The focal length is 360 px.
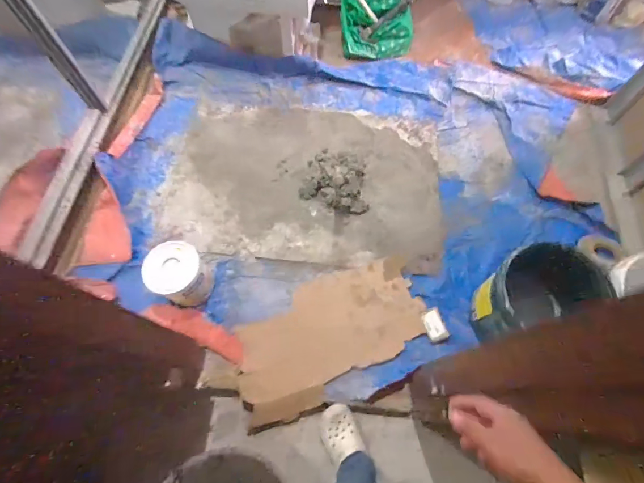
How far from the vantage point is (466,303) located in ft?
4.190

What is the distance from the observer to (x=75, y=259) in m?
1.353

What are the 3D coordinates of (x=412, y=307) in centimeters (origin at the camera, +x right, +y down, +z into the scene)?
(32.3, 23.4, 127.3)

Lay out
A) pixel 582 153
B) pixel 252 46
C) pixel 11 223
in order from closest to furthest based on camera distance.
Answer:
pixel 11 223, pixel 582 153, pixel 252 46

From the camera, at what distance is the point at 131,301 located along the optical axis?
4.482 ft

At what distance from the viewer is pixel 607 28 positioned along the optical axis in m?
1.880

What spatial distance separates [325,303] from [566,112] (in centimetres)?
142.3

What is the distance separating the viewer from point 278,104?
5.664 feet

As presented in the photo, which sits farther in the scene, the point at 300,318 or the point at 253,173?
the point at 253,173

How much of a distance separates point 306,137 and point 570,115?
1.213 metres

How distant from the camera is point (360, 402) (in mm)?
1179

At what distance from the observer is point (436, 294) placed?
1.290 m

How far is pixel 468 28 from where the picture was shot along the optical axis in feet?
6.130

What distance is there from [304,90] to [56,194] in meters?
1.171

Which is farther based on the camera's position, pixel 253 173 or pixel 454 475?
pixel 253 173

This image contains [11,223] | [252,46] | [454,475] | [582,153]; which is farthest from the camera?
[252,46]

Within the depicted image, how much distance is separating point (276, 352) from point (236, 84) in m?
1.269

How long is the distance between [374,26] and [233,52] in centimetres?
72.3

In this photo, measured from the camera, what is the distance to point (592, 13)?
6.230 ft

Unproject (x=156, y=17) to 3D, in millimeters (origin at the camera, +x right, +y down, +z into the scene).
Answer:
(-818, -1109, 1774)

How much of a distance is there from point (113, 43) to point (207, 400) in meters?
1.715

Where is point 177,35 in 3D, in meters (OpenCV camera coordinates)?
(-0.711, -1.016, 1.768)

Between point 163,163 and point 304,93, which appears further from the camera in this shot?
point 304,93
